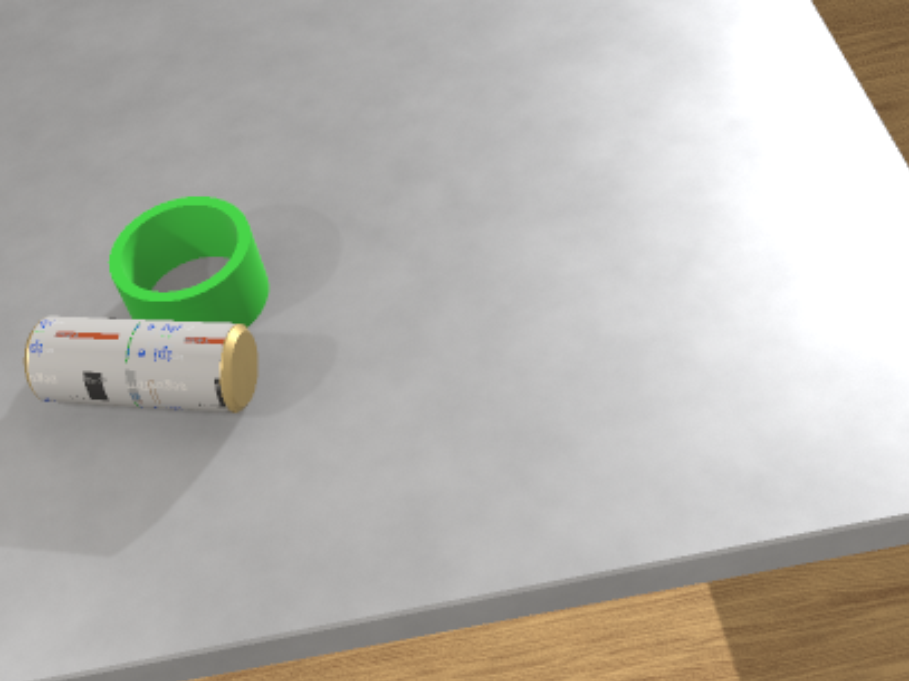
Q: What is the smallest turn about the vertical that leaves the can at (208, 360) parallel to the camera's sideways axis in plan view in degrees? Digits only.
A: 9
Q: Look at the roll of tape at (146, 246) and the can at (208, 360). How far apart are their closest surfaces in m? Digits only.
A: 0.005
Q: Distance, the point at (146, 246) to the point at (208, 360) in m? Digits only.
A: 0.136
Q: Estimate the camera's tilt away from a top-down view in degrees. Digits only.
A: 41
